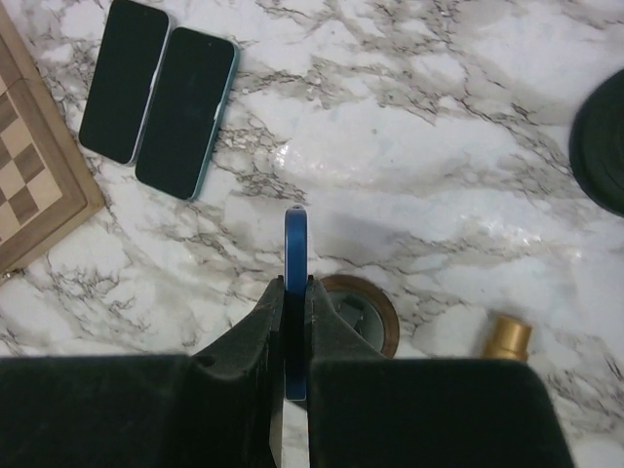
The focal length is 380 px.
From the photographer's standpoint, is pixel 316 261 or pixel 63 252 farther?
pixel 63 252

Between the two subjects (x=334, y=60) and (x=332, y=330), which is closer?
(x=332, y=330)

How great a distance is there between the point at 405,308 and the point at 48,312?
38.4cm

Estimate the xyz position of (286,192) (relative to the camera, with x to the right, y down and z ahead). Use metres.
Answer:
(-0.025, -0.038, 0.335)

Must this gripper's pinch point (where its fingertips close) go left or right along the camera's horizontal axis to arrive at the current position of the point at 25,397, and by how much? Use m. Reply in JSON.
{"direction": "left", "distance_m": 0.018}

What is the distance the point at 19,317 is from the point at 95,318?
0.108 metres

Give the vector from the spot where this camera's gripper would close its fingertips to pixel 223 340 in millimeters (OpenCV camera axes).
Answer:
(-15, 4, -62)

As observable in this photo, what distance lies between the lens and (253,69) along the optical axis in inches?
13.16

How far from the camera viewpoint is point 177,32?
34.0 centimetres

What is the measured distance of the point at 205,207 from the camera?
35.7cm

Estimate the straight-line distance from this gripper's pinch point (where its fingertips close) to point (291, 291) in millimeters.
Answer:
22

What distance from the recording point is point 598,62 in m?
0.267

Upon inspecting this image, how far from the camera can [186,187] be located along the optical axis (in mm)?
351

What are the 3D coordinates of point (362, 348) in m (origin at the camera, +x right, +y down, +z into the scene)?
(0.010, 0.024, 0.082)

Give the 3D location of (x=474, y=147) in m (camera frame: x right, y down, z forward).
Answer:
(0.123, -0.068, 0.293)

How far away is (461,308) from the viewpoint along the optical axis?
11.98 inches

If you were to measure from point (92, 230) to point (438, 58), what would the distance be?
36.6 centimetres

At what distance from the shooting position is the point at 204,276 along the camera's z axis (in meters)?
0.363

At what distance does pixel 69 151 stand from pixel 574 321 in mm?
472

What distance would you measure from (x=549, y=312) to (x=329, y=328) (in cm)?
26.3

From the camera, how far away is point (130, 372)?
3.3 cm

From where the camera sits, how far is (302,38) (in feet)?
1.054

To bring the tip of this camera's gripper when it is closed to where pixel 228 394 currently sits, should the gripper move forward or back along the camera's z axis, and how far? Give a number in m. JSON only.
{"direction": "back", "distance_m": 0.105}

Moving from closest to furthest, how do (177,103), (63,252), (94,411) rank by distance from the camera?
(94,411) → (177,103) → (63,252)

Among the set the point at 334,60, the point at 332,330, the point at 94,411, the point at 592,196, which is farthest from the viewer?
the point at 334,60

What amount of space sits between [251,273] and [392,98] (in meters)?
0.193

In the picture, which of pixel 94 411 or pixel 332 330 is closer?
pixel 94 411
